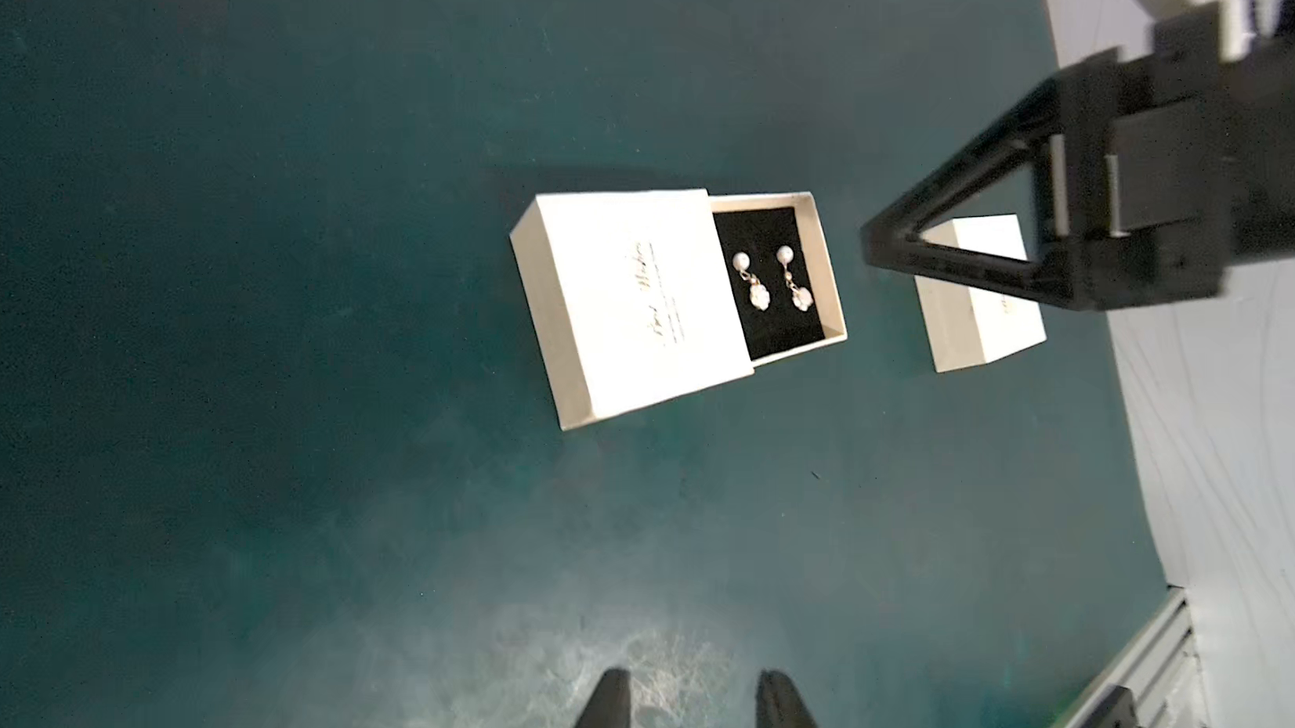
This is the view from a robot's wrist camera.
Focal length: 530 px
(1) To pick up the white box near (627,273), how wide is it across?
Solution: 0.08 m.
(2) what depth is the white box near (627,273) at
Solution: 0.20 m.
